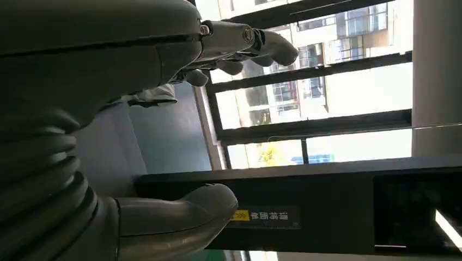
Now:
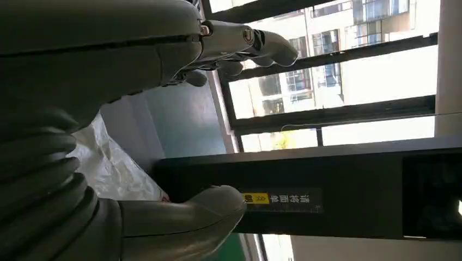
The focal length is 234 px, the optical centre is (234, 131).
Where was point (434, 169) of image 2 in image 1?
[402, 188]
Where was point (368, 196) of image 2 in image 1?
[342, 213]
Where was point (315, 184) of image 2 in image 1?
[293, 201]
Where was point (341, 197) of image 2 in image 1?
[318, 214]
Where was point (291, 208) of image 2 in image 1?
[270, 225]
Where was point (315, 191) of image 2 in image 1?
[293, 208]
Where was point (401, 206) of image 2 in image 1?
[374, 223]
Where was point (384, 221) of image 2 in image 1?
[358, 237]
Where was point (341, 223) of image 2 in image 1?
[318, 240]
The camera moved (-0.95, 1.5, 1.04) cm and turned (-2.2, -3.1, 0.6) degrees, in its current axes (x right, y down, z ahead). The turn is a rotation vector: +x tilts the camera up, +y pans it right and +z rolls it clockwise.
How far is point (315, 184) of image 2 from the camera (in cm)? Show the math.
In image 1: (293, 201)
Lens distortion: small
With the camera's turn undone = (293, 201) rotated by (2.2, 3.1, -0.6) degrees = (307, 192)
Parallax in x = 307 - 315 = -8 px, too small to triangulate
Depth by eye ≈ 34.7 cm
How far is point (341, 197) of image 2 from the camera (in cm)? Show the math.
In image 1: (318, 214)
Lens distortion: small
With the camera's turn undone = (318, 214) rotated by (2.2, 3.1, -0.6) degrees = (332, 205)
Parallax in x = 332 - 341 = -9 px, too small to triangulate
Depth by eye ≈ 34.2 cm
